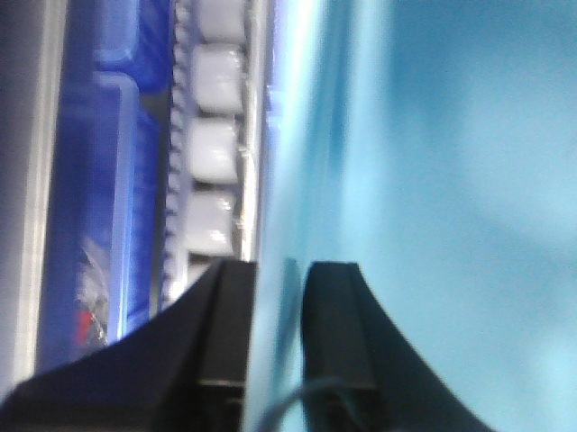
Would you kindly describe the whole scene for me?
This is a blurry close-up with a smooth, light blue surface filling the right side and a pale, rounded edge running up the middle. To the left of that edge is a column of white, rounded blocks that look like rollers, and further left is something dark blue. Two black gripper fingers reach in from the bottom.
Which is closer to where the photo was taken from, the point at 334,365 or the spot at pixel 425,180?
The point at 334,365
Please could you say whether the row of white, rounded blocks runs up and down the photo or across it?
Up and down
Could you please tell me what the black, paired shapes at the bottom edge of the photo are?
Probably the gripper's fingers
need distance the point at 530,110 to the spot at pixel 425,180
5.8 cm
